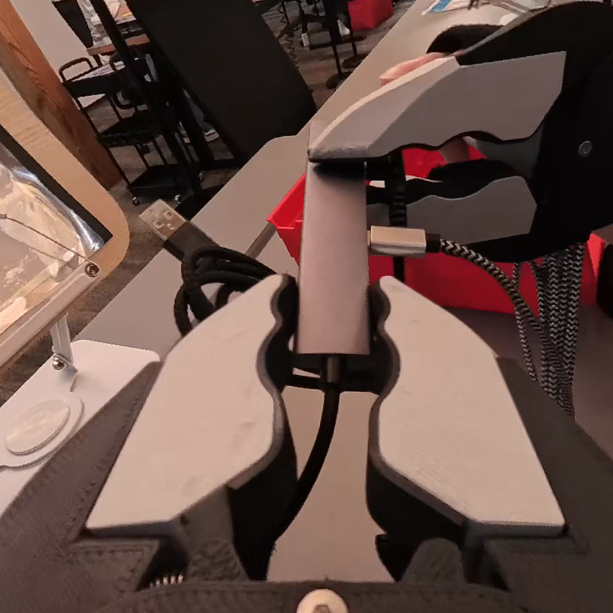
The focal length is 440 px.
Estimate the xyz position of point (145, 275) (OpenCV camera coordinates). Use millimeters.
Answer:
(-224, -45, 642)

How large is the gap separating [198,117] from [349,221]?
3432 mm

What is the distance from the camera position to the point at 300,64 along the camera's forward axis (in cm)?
397.7

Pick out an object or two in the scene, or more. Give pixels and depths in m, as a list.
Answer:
- slim dark-grey metal USB hub (331, 269): 0.131 m

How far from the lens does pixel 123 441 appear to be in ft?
0.256

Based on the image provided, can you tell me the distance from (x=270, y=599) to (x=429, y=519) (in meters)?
0.026

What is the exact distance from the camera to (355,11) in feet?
13.556

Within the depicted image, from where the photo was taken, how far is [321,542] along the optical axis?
0.995 feet

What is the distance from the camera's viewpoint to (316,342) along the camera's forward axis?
117mm

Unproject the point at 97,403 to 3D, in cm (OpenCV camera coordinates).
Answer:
(-21.2, 9.9, 46.8)

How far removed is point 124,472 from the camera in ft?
0.238

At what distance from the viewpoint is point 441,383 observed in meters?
0.086

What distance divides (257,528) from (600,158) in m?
0.181

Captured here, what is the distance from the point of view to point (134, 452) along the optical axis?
0.076 metres
